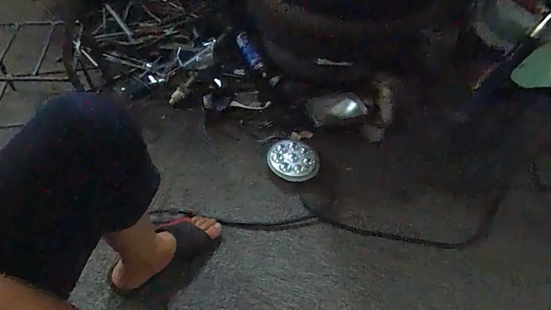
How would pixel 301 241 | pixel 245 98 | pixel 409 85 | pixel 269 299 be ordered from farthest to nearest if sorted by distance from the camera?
1. pixel 245 98
2. pixel 409 85
3. pixel 301 241
4. pixel 269 299

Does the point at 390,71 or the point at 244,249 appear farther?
the point at 390,71

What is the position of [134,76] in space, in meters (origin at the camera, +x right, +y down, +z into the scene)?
(-0.426, -0.237, 0.949)

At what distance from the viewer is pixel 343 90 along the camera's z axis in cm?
89.9

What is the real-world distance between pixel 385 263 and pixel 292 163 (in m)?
0.308

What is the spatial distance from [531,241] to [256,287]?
55.8cm

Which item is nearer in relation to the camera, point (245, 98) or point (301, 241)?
point (301, 241)

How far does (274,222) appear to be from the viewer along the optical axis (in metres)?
0.746

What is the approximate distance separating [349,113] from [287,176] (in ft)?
0.920

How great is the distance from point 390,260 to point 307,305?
211 mm

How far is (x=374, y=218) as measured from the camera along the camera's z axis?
77.1 centimetres

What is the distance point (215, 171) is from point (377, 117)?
0.467 meters

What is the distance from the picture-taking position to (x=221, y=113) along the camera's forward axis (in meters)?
0.920

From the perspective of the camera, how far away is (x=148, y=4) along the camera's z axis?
1.022 metres

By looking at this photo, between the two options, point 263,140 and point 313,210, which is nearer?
point 313,210

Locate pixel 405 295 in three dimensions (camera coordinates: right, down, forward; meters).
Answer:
(0.265, 0.285, 0.674)

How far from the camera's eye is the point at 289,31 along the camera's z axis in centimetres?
77.2

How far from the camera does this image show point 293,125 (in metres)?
0.914

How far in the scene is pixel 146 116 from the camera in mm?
895

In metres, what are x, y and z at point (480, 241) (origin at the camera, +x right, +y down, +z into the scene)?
(0.437, 0.184, 0.710)

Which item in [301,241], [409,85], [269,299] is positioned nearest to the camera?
[269,299]

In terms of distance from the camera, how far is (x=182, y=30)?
101.2cm

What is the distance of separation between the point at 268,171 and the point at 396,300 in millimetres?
396
